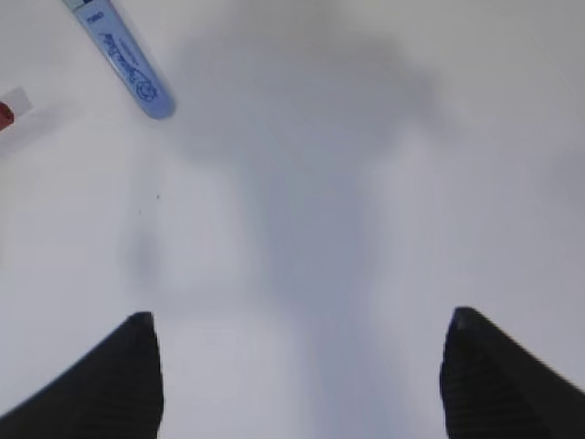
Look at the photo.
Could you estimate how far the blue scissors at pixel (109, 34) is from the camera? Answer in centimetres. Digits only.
29.7
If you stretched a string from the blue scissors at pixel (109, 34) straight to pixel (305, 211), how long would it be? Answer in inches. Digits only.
5.5
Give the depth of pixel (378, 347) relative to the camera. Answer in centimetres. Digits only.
32.6
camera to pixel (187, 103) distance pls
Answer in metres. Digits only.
0.309
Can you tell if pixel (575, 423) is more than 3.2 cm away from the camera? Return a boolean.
true
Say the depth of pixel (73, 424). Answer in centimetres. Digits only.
7.9
